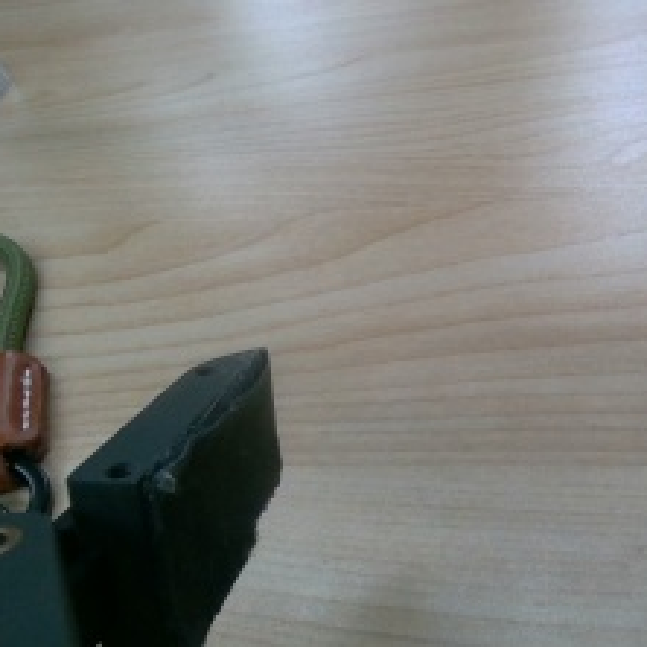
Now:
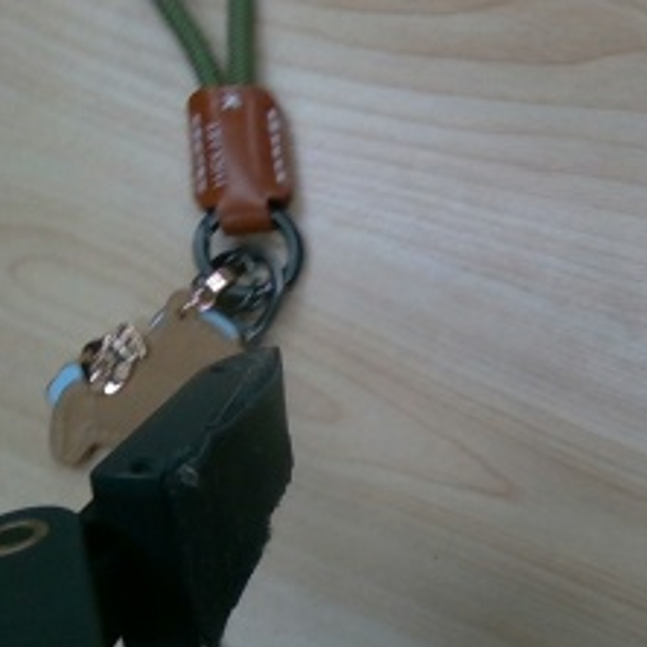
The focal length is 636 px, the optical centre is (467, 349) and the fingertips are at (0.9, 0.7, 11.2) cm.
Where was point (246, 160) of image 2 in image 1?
out of view
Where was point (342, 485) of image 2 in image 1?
out of view
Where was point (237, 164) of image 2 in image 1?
out of view
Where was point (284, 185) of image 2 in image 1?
[30, 432]
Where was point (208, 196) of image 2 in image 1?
out of view
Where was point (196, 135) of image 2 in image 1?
out of view
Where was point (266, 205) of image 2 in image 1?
[1, 455]
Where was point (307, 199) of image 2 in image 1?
[60, 446]
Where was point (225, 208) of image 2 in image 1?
out of view
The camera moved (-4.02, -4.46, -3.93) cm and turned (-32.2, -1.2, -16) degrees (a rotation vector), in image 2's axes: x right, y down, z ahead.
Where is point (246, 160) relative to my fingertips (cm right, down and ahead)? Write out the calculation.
Match in image 1: out of view, so can't triangulate
Depth ~ 16.5 cm
Right of the camera = (x - centre x) * depth / focal length = (246 - 467) * 16.5 / 636 = -5.7 cm
Down from the camera = (y - centre y) * depth / focal length = (160 - 349) * 16.5 / 636 = -4.9 cm
Offset = (right, down, depth) - fingertips = (-5.7, -4.9, 16.5) - (0.9, 0.7, 11.2) = (-6.6, -5.6, 5.3) cm
Between the fingers? no
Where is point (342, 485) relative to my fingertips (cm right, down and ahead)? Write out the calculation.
Match in image 1: out of view, so can't triangulate
Depth ~ 16.3 cm
Right of the camera = (x - centre x) * depth / focal length = (342 - 467) * 16.3 / 636 = -3.2 cm
Down from the camera = (y - centre y) * depth / focal length = (485 - 349) * 16.3 / 636 = 3.5 cm
Offset = (right, down, depth) - fingertips = (-3.2, 3.5, 16.3) - (0.9, 0.7, 11.2) = (-4.1, 2.8, 5.1) cm
Between the fingers? no
